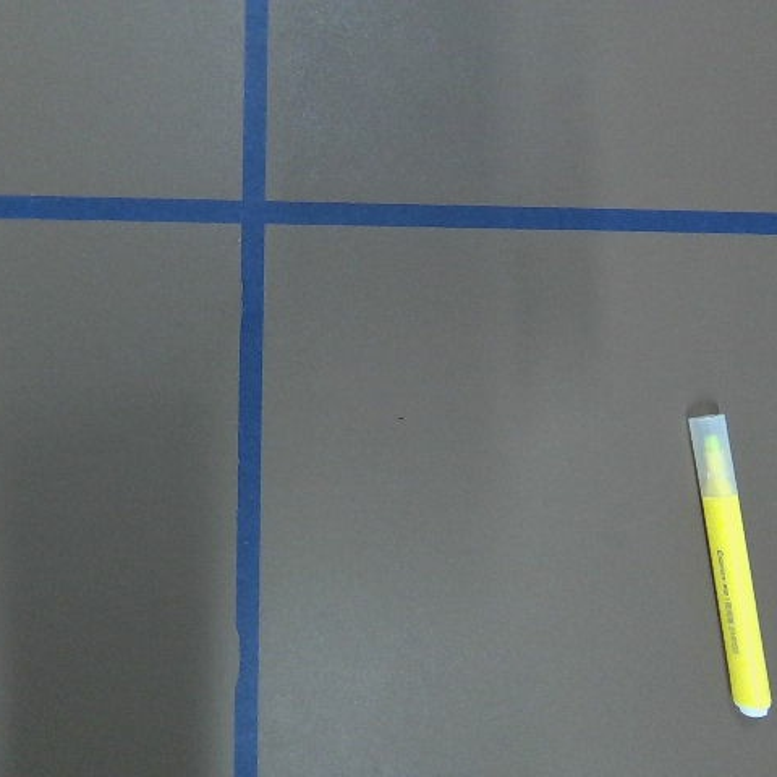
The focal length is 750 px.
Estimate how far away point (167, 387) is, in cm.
32.5
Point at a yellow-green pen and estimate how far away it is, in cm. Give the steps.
Location: (732, 559)
Opposite edges: (706, 415), (754, 717)
Apparent span = √((754 - 706)² + (717 - 415)²) = 306 px
True span ≈ 13.8 cm
Depth = focal length · true span / apparent span = 750 · 13.8 / 306 = 33.8 cm
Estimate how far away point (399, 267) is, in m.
0.332
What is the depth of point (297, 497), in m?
0.327
